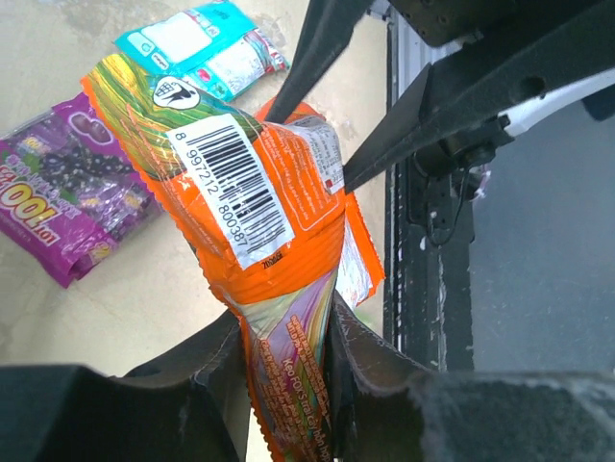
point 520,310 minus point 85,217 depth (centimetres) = 21
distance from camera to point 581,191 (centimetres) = 66
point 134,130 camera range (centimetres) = 9
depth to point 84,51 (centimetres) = 43
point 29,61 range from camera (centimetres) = 40
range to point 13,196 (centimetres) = 32
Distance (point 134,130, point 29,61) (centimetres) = 45
